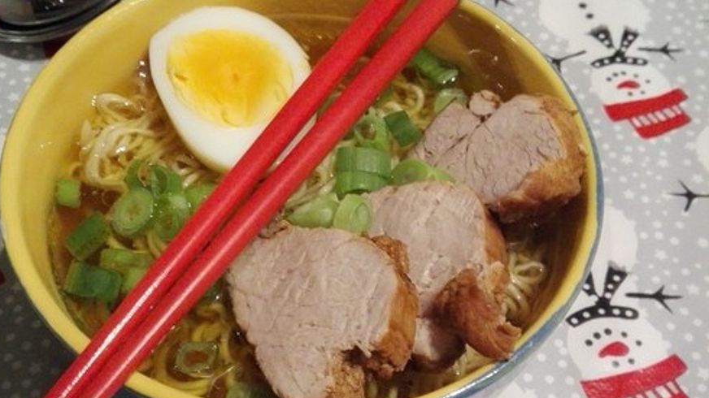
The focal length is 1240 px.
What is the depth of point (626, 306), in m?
0.358
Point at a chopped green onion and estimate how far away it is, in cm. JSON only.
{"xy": [253, 397], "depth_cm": 30.5}
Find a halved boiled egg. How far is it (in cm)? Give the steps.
Location: (224, 78)
Opposite edges: (197, 157), (248, 11)
Size in pixels = sqrt((248 - 197)**2 + (157 - 11)**2) = 155 px
Actual size ~ 4.4 cm
Distance = focal length * actual size / size in pixels = 1240 * 4.4 / 155 = 35.2 cm
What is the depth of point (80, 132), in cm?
35.1
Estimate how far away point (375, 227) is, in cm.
32.1
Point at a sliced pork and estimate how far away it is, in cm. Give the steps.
Location: (324, 313)
Opposite edges: (251, 243), (389, 374)
Size in pixels = sqrt((389 - 251)**2 + (374 - 243)**2) = 190 px
Actual size ~ 4.6 cm
Distance = focal length * actual size / size in pixels = 1240 * 4.6 / 190 = 30.0 cm
